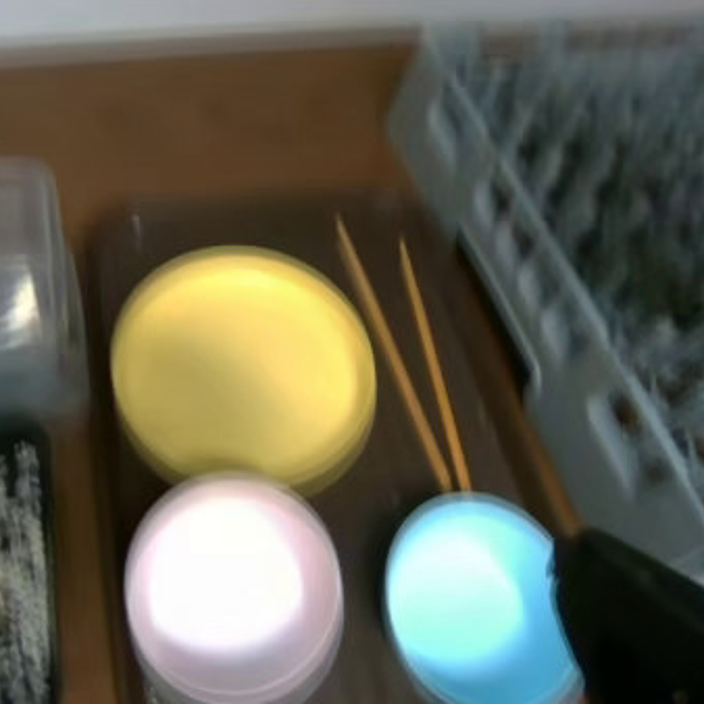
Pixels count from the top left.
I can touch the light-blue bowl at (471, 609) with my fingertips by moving 13 centimetres right, 27 centimetres down and 23 centimetres forward.
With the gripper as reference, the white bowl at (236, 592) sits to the left.
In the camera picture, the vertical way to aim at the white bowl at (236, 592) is down.
